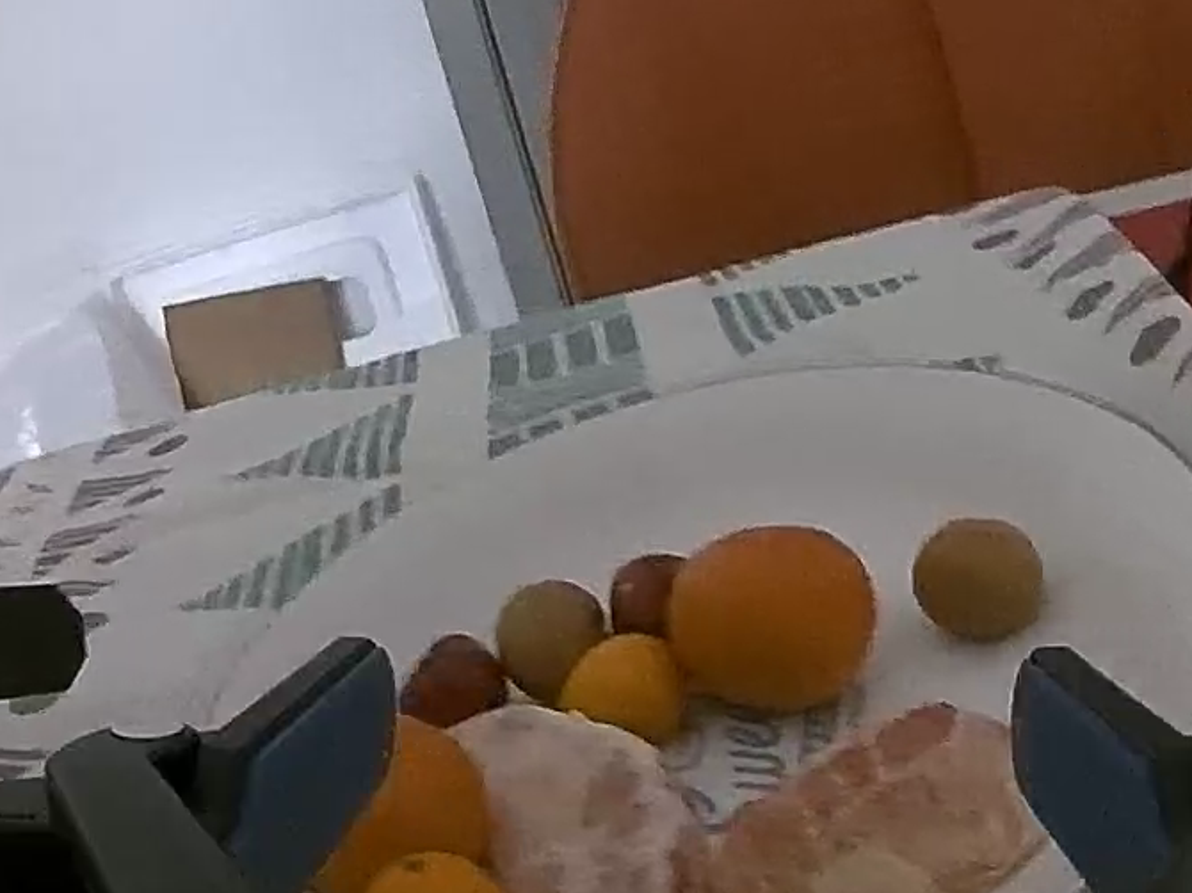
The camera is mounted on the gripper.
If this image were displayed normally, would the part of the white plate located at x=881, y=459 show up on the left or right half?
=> right
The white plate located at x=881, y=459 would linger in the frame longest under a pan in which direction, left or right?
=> right
